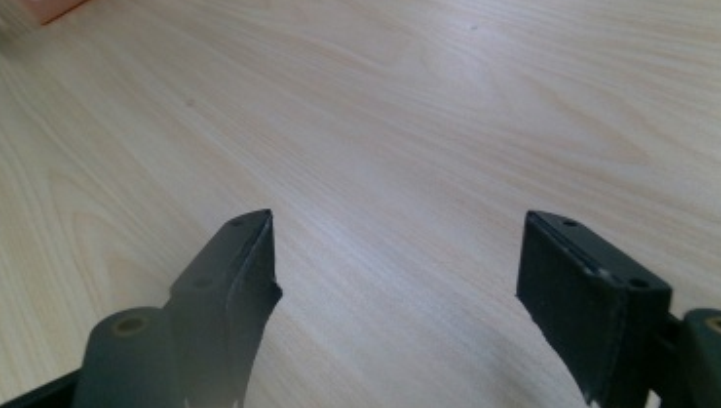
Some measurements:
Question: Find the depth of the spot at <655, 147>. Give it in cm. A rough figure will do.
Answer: 16 centimeters

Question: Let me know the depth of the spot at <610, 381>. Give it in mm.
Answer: 70 millimeters

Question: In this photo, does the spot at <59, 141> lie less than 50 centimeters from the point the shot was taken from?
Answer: yes

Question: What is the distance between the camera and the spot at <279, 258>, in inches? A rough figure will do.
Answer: 7 inches

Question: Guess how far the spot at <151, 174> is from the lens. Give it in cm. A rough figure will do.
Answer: 21 centimeters

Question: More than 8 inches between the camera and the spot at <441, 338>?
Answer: no

